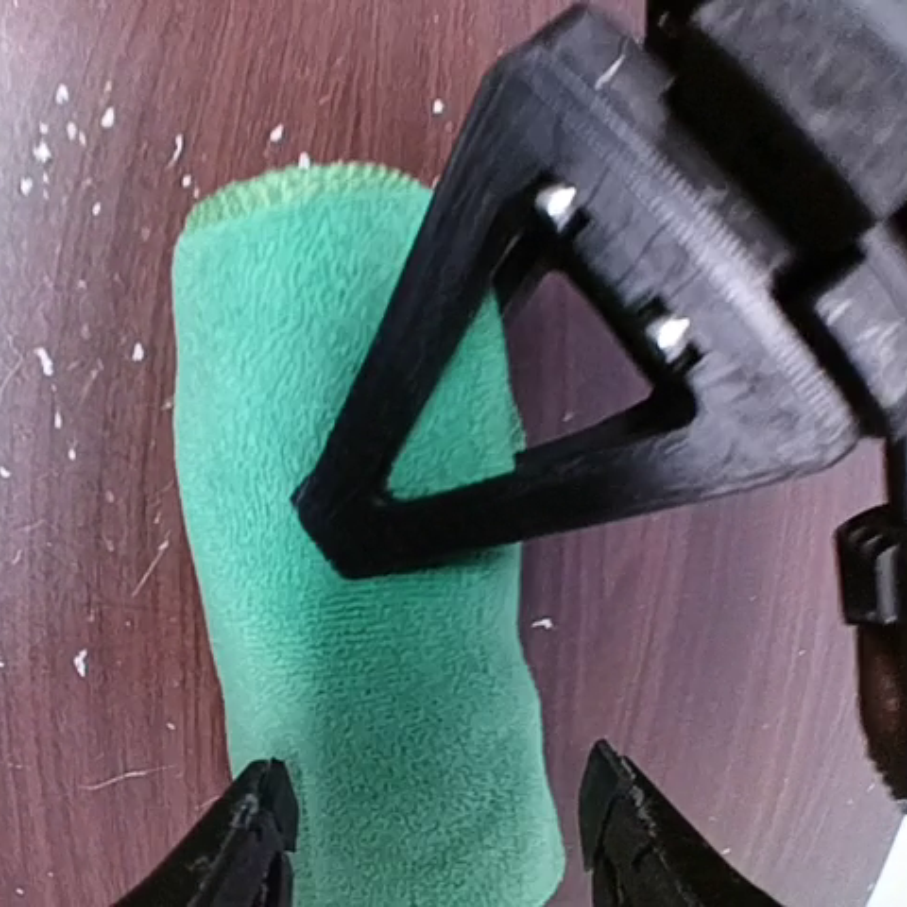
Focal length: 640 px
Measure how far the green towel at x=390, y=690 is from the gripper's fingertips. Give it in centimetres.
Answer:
1.9
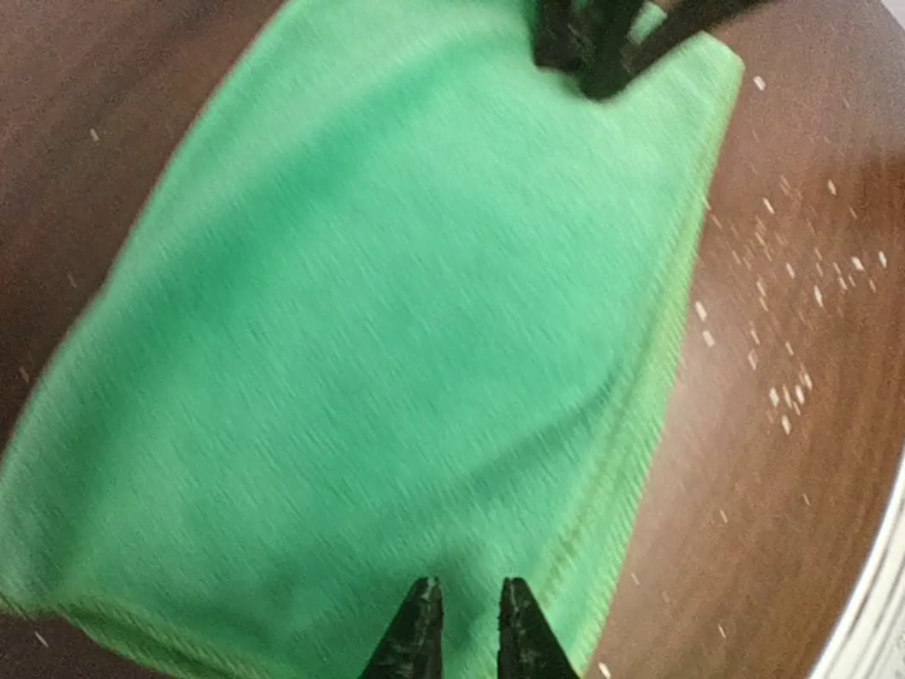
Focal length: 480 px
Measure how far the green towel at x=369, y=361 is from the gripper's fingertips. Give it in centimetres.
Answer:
6.1
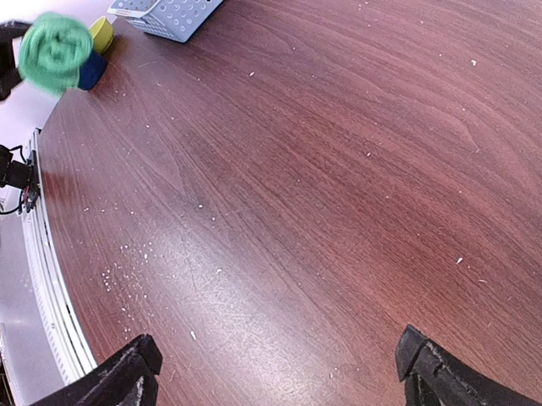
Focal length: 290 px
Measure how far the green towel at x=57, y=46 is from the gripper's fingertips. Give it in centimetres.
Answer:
27.7
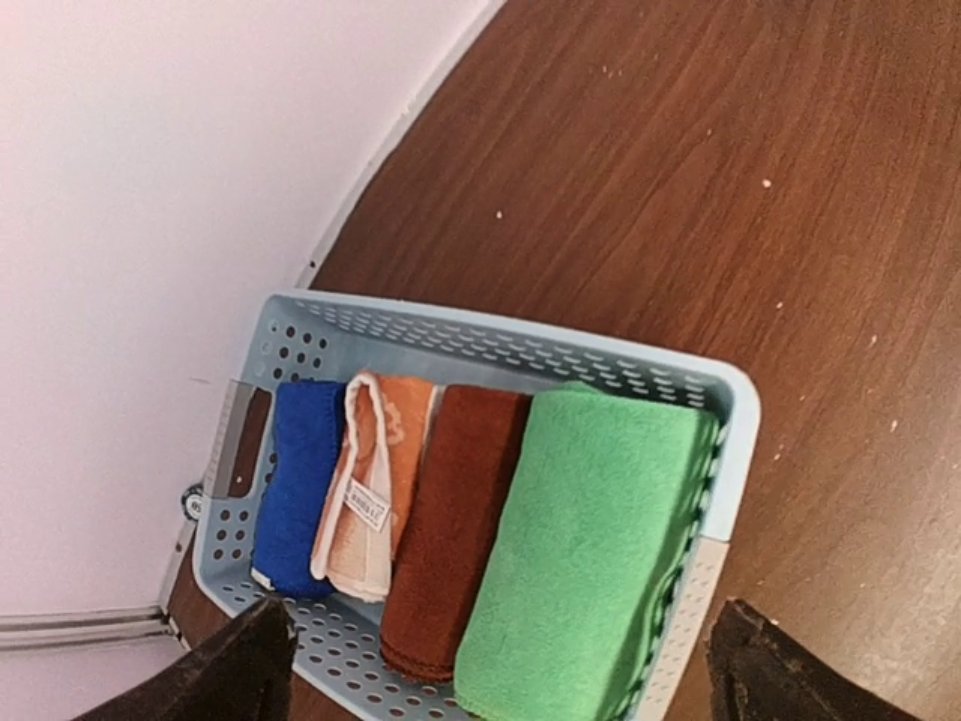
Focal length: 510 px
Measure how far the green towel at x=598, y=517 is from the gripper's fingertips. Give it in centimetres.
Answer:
10.8
